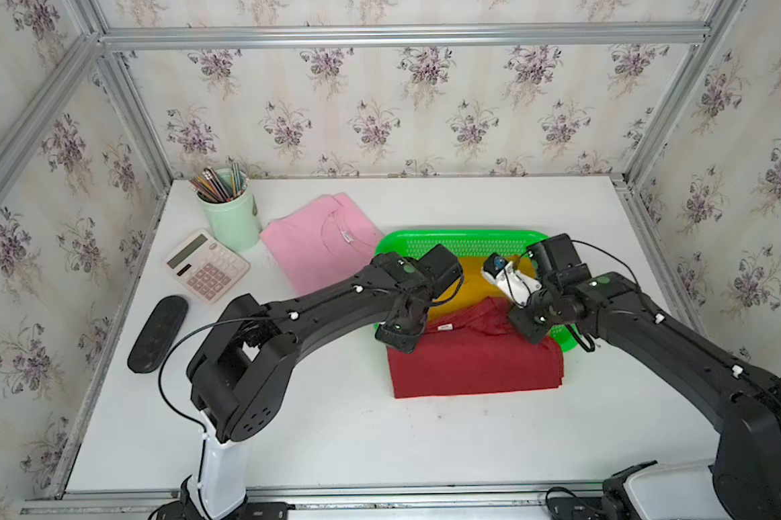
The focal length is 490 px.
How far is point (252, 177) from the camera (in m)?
1.254
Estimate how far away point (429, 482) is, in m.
0.793
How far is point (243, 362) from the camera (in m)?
0.530
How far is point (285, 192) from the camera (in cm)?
124.3
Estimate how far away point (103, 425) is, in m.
0.854
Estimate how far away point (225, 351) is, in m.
0.503
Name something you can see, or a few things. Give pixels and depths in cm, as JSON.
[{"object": "mint green pen cup", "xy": [234, 224], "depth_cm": 104.6}, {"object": "coloured pencils bunch", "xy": [210, 187], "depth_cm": 102.5}]
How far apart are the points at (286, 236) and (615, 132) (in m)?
0.820
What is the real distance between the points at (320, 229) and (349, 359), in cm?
31.6
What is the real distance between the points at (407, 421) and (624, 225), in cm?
69.0
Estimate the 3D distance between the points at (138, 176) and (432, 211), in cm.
70.1
